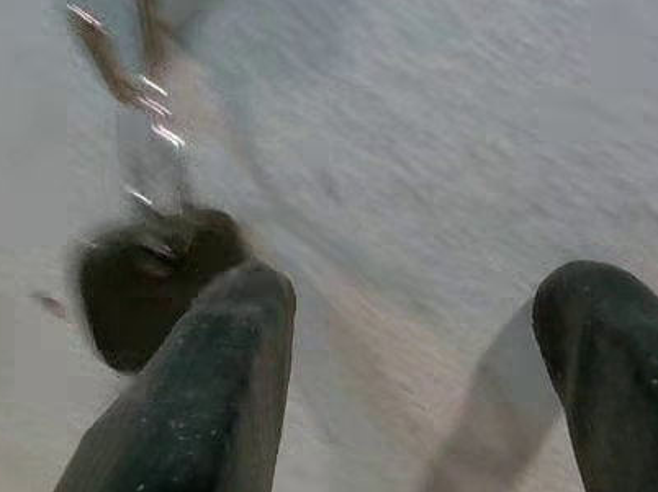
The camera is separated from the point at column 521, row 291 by 10.7 cm.
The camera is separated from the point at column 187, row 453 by 6.0 cm.
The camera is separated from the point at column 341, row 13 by 10.2 cm.
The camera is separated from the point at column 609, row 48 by 8.6 cm.
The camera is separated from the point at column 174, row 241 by 12.9 cm.
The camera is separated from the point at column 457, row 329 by 11.7 cm.
